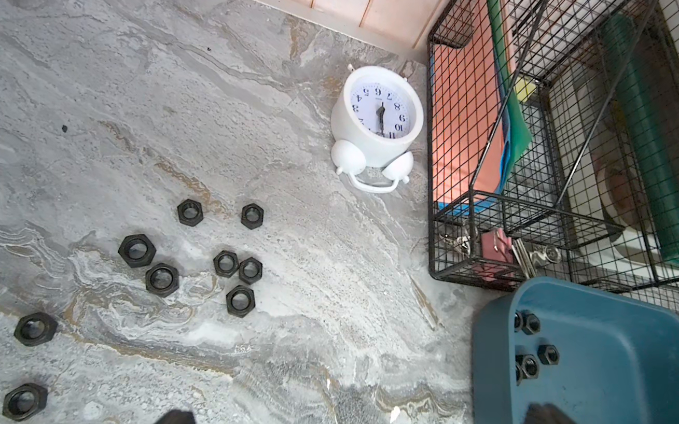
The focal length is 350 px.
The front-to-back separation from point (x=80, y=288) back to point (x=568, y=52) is 187 mm.
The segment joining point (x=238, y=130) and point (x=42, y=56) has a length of 158 mm.
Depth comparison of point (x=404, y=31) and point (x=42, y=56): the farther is point (x=404, y=31).
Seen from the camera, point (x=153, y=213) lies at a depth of 283 mm.
